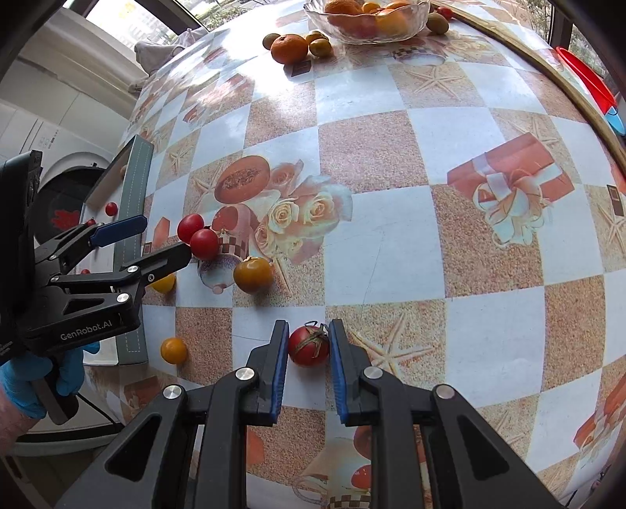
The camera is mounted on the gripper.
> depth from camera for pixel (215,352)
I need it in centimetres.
~16 centimetres.
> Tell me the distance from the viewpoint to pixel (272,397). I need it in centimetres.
~7 centimetres.
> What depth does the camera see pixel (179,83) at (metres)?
~0.29 metres.
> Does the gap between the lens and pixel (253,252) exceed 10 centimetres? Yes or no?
Yes.
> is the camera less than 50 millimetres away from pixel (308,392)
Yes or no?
No.
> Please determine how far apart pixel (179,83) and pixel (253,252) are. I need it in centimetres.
~39 centimetres.
